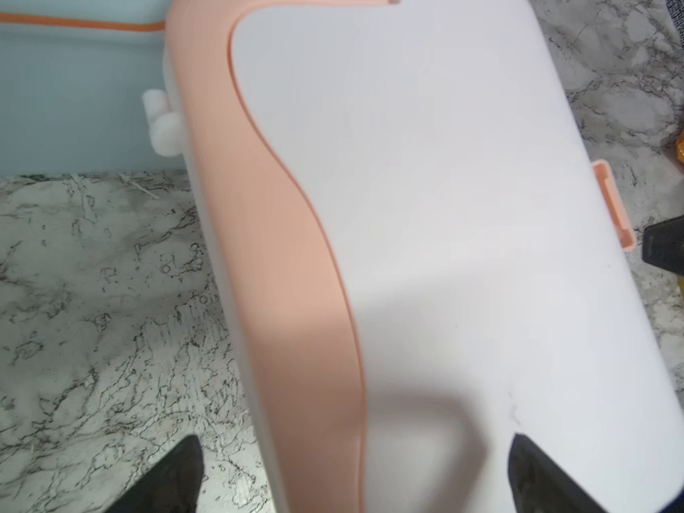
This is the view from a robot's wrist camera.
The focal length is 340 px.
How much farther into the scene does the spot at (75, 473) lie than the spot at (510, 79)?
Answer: Depth difference is 6.6 cm.
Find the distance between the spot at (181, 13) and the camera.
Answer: Estimated at 9.9 cm.
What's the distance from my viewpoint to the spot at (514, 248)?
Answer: It's 11.5 cm away.
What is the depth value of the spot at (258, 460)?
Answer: 22.1 cm, roughly.
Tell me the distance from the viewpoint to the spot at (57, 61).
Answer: Approximately 13.0 cm.
